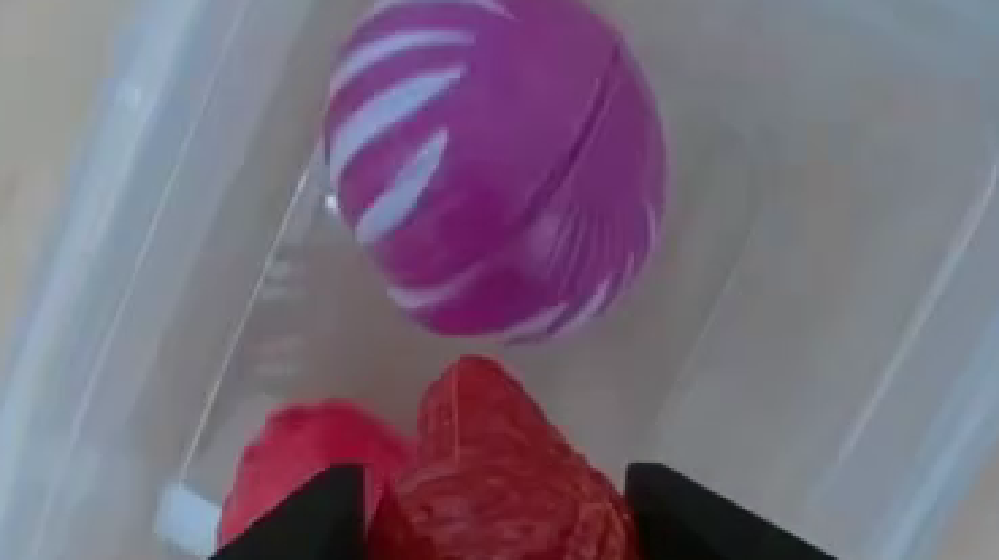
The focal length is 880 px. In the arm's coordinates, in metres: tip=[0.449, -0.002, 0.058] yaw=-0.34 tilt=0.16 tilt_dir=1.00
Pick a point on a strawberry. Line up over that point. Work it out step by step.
Strawberry: at (504, 537)
Spot straight below the gripper: (505, 510)
Error right in the image ≈ -0.002 m
Error up in the image ≈ 0.005 m, after correcting for the viewing angle (in raw pixels, the point is below the landing spot)
Image right, in the arm's axes = (cos(yaw), sin(yaw)) = (cos(-0.34), sin(-0.34)) = (0.943, -0.333)
Image up, in the arm's axes = (-sin(yaw), cos(yaw)) = (0.333, 0.943)
Move = error right × image right + error up × image up = -0.002 × (0.943, -0.333) + 0.005 × (0.333, 0.943) = (0.000, 0.005) m
New position = tip + move = (0.449, -0.002) + (0.000, 0.005) = (0.449, 0.003) m
Distance to move = √(0.000² + 0.005²) = 0.005 m
Lined up before moving (within 0.02 m)? 0.005 < 0.02, so yes
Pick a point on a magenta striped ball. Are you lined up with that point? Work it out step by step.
Magenta striped ball: at (494, 150)
Spot straight below the gripper: (505, 510)
Error right in the image ≈ 0.000 m
Error up in the image ≈ 0.045 m
Image right, in the arm's axes = (cos(yaw), sin(yaw)) = (cos(-0.34), sin(-0.34)) = (0.943, -0.333)
Image up, in the arm's axes = (-sin(yaw), cos(yaw)) = (0.333, 0.943)
Move = error right × image right + error up × image up = 0.000 × (0.943, -0.333) + 0.045 × (0.333, 0.943) = (0.015, 0.042) m
New position = tip + move = (0.449, -0.002) + (0.015, 0.042) = (0.464, 0.040) m
Distance to move = √(0.015² + 0.042²) = 0.045 m
Lined up (within 0.02 m)? 0.045 ≥ 0.02, so no
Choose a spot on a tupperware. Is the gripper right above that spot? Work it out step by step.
Tupperware: at (959, 269)
Spot straight below the gripper: (505, 510)
Error right in the image ≈ 0.092 m
Error up in the image ≈ 0.024 m
Image right, in the arm's axes = (cos(yaw), sin(yaw)) = (cos(-0.34), sin(-0.34)) = (0.943, -0.333)
Image up, in the arm's axes = (-sin(yaw), cos(yaw)) = (0.333, 0.943)
Move = error right × image right + error up × image up = 0.092 × (0.943, -0.333) + 0.024 × (0.333, 0.943) = (0.095, -0.008) m
New position = tip + move = (0.449, -0.002) + (0.095, -0.008) = (0.544, -0.010) m
Distance to move = √(0.095² + (-0.008)²) = 0.095 m
Lined up (within 0.02 m)? 0.095 ≥ 0.02, so no
